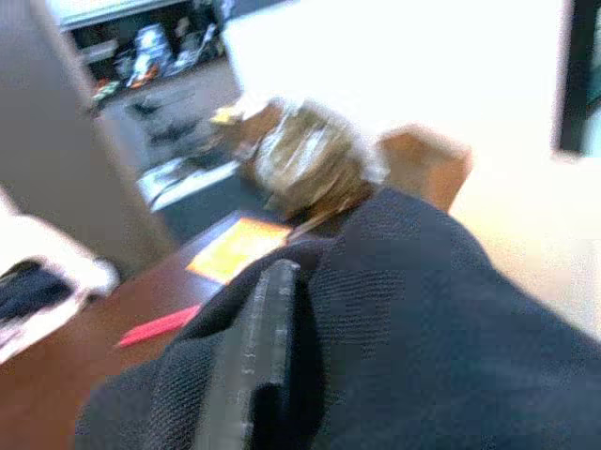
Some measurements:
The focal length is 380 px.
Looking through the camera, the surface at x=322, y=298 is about 9 cm away.
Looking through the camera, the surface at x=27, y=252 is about 101 cm away.
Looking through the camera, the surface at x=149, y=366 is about 10 cm away.
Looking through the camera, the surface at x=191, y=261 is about 65 cm away.
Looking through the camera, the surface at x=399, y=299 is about 8 cm away.
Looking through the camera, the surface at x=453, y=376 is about 6 cm away.
